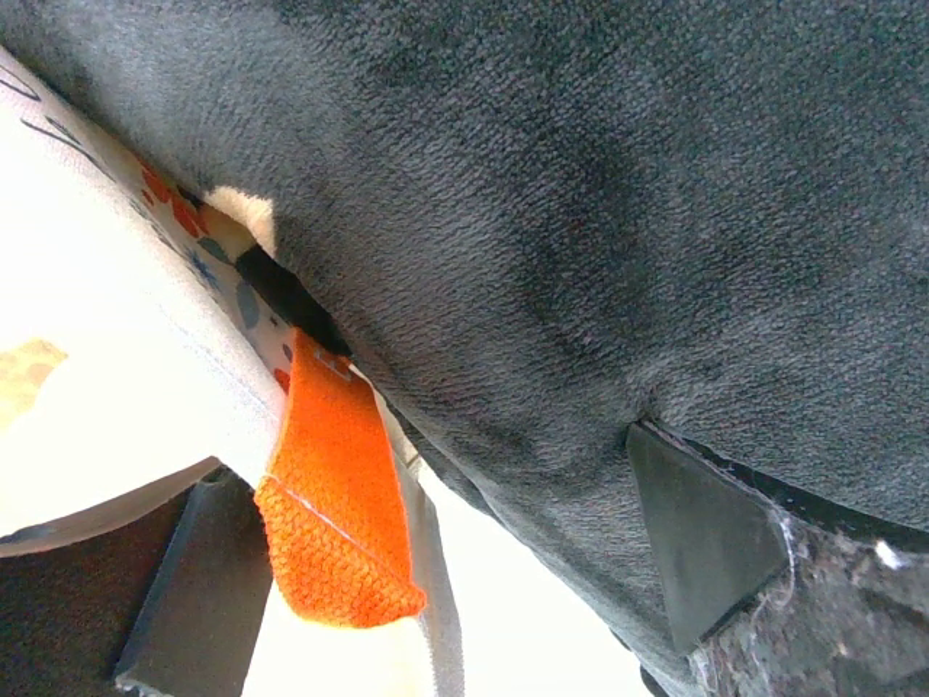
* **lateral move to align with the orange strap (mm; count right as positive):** -28
